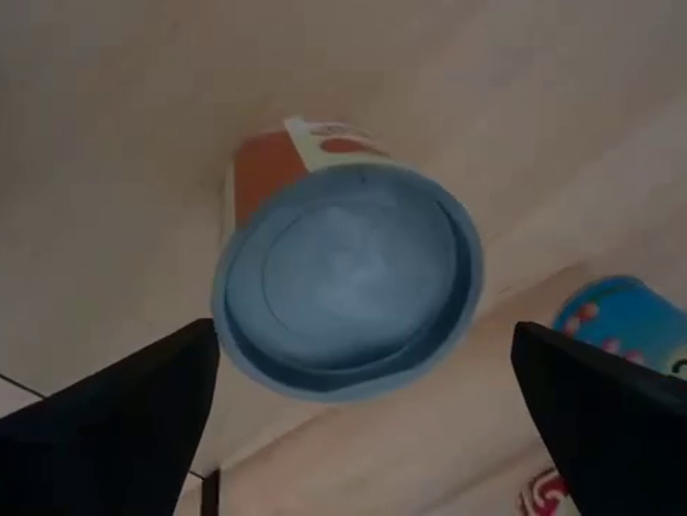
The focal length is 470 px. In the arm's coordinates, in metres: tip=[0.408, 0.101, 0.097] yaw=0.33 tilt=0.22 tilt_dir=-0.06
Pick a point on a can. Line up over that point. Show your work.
Can: at (349, 280)
Where the gripper would land: (363, 323)
Gap right in the image ≈ -0.003 m
Gap up in the image ≈ 0.013 m
Image right, in the arm's axes = (cos(yaw), sin(yaw)) = (cos(0.33), sin(0.33)) = (0.946, 0.324)
Image up, in the arm's axes = (-sin(yaw), cos(yaw)) = (-0.324, 0.946)
Move = gap right × image right + gap up × image up = -0.003 × (0.946, 0.324) + 0.013 × (-0.324, 0.946) = (-0.007, 0.011) m
Target = tip + move = (0.408, 0.101) + (-0.007, 0.011) = (0.401, 0.112) m
Length of the move = √((-0.007)² + 0.011²) = 0.013 m
Already lined up (within 0.02 m)? 0.013 < 0.02, so yes
